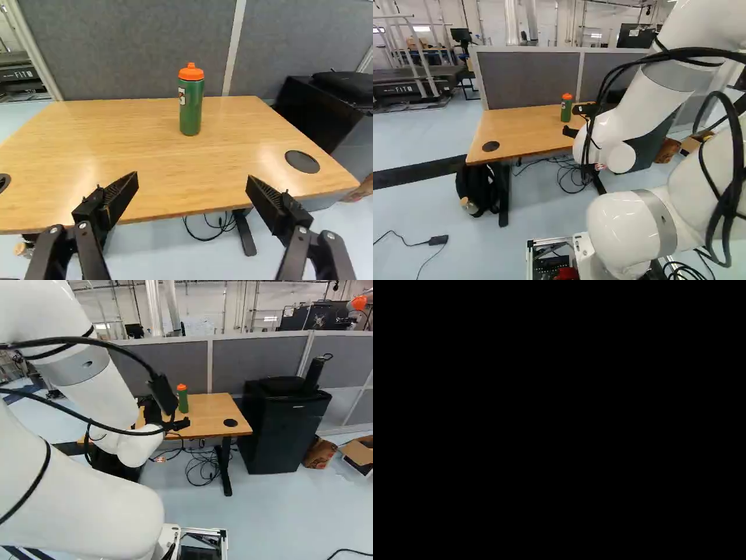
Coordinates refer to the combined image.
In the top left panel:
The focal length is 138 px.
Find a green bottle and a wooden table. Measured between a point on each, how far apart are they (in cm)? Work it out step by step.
Green bottle: pixel (191, 111), depth ≈ 42.1 cm
Wooden table: pixel (128, 151), depth ≈ 41.3 cm
Offset across the image ≈ 22.4 cm
Depth offset = 42.1 − 41.3 = 0.8 cm
Distance = √(offset across the image² + depth offset²) = √(22.4² + 0.8²) = 22.4 cm
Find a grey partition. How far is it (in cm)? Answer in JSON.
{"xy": [145, 47], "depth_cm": 60.1}
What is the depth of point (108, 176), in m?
0.342
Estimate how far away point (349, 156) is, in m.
0.600
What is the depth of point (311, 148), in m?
0.455
